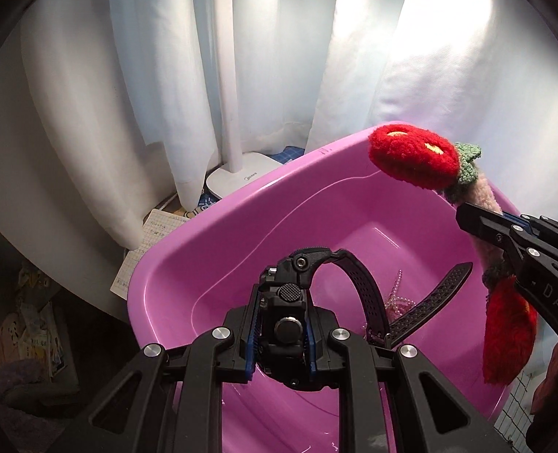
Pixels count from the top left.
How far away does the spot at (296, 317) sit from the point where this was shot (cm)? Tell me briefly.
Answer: Seen from the camera, the spot at (296, 317) lies at a depth of 7.5 cm.
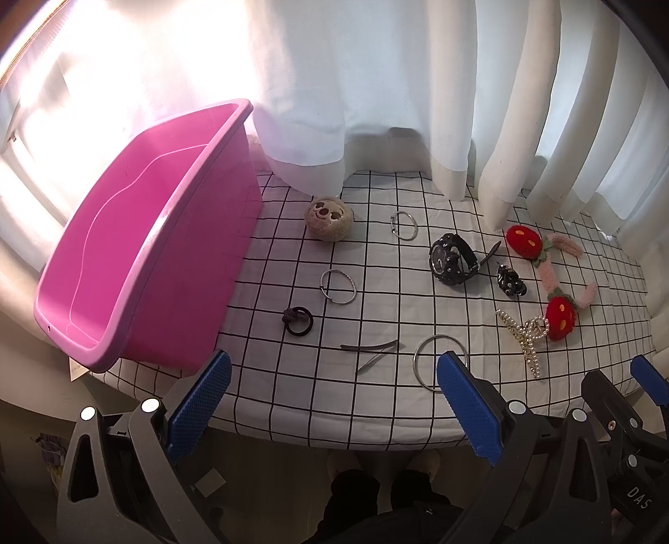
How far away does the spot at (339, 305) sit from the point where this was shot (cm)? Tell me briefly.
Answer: Seen from the camera, the spot at (339, 305) lies at a depth of 32.8 cm.
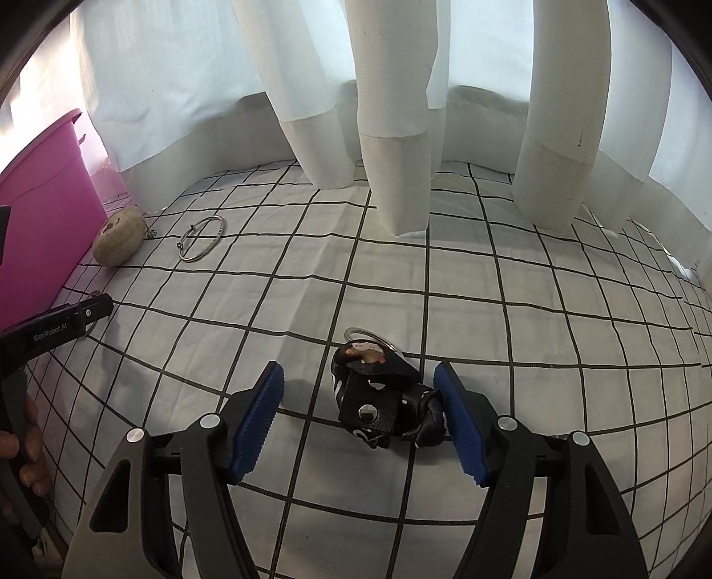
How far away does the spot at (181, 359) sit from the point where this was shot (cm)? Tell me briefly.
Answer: Seen from the camera, the spot at (181, 359) lies at a depth of 13.3 cm.
